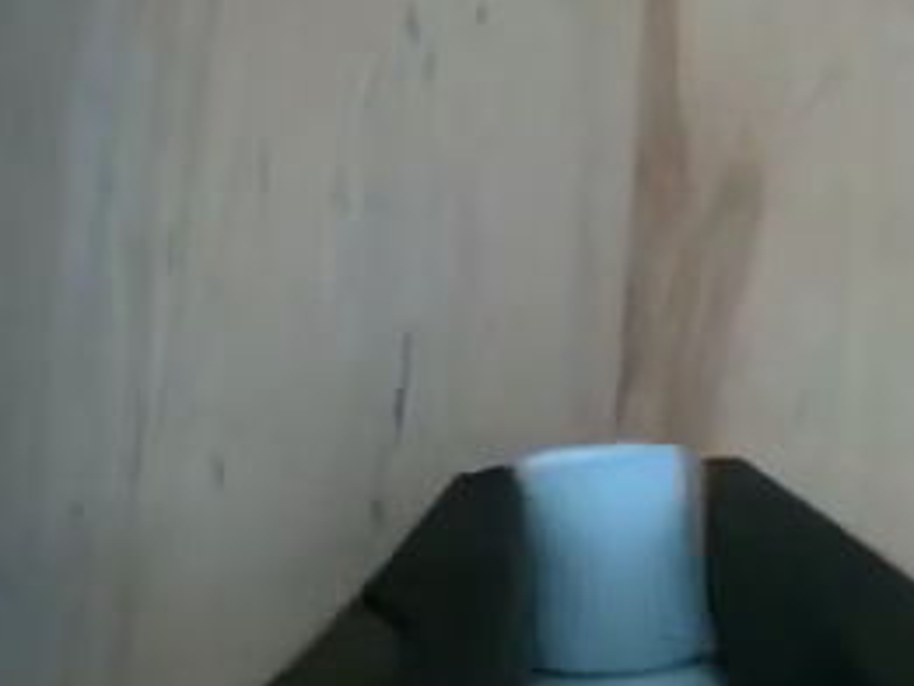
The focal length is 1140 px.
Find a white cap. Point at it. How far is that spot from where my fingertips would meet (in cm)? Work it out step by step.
Where the fingertips would meet: pixel (618, 500), depth ~ 11.0 cm
White cap: pixel (611, 495), depth ~ 9.4 cm
Forward = object depth - fingertip depth = 9.4 - 11.0 = -1.6 cm
Right of the fingertips ~ -0.2 cm
Down from the fingertips ~ -0.3 cm
Straight-line distance = sqrt(forward**2 + right**2 + down**2) = sqrt((-1.6)**2 + (-0.2)**2 + (-0.3)**2) = 1.6 cm
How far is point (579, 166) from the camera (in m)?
0.12
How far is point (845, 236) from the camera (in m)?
0.12
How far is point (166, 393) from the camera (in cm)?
11.5
